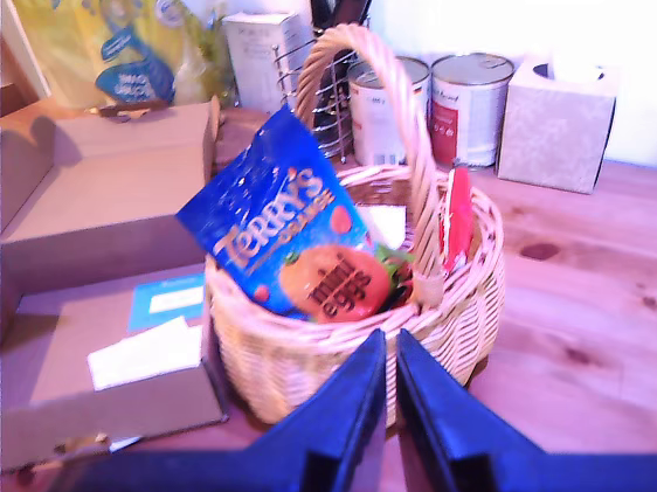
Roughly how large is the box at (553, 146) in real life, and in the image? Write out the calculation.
Actual size ~ 12.4 cm
Edges: (547, 186), (564, 81)
Apparent size = sqrt((564 - 547)**2 + (186 - 81)**2) = 106 px
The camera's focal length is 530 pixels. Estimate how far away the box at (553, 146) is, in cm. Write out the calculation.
Depth = focal length * actual size / apparent size = 530 * 12.4 / 106 = 62.0 cm
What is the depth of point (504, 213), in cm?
60.2
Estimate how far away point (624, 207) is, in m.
0.601
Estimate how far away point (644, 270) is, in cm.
51.7
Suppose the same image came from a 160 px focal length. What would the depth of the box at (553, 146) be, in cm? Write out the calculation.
Depth = focal length * actual size / apparent size = 160 * 12.4 / 106 = 18.7 cm
